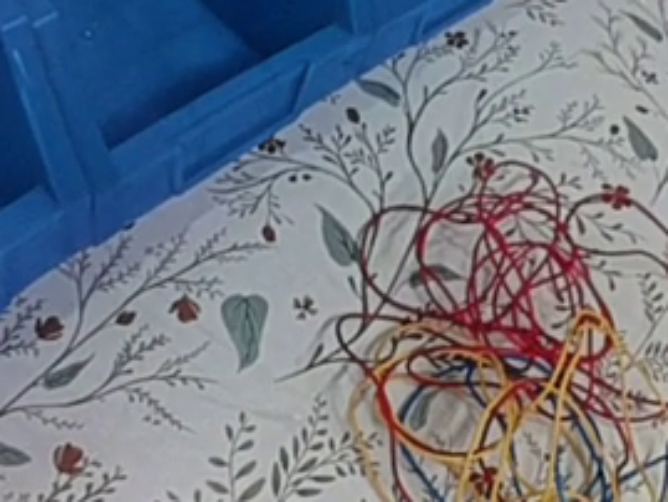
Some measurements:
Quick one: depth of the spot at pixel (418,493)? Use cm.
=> 31.8
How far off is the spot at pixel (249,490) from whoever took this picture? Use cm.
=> 30.5
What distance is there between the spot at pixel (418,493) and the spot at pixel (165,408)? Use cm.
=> 10.1
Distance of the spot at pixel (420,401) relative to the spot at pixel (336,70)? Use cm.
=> 14.8
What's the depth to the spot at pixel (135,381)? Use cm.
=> 31.9
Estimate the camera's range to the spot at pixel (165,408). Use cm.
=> 31.6
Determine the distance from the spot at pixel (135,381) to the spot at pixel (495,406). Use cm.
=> 14.6
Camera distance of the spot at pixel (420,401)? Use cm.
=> 33.9
